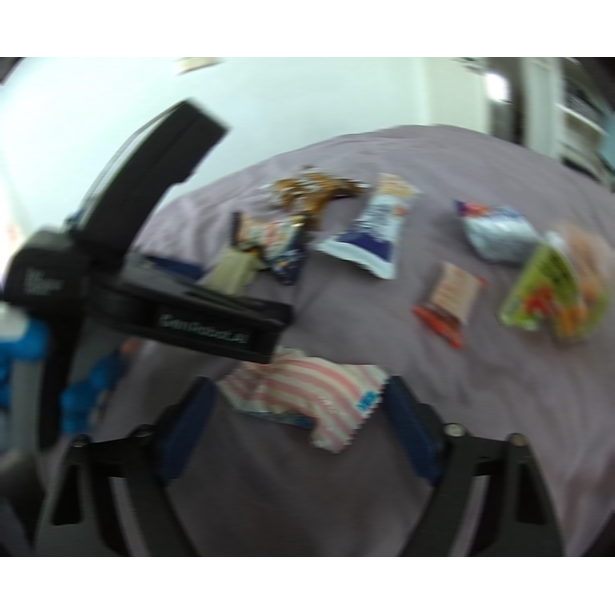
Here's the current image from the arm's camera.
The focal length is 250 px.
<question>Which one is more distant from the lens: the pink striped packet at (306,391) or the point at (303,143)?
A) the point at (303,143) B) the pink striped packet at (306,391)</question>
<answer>A) the point at (303,143)</answer>
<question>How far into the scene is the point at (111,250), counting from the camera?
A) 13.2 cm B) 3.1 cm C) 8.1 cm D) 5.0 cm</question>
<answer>C) 8.1 cm</answer>
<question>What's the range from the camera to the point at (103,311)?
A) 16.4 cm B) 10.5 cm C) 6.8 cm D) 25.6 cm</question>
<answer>C) 6.8 cm</answer>
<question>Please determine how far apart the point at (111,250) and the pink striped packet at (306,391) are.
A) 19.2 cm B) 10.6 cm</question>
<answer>B) 10.6 cm</answer>
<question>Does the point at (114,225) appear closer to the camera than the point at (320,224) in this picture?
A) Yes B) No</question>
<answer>A) Yes</answer>
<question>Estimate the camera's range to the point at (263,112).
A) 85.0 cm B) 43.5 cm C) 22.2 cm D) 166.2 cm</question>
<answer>A) 85.0 cm</answer>
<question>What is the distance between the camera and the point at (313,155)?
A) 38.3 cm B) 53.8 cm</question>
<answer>A) 38.3 cm</answer>
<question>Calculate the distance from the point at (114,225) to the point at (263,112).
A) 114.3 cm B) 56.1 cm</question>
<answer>A) 114.3 cm</answer>
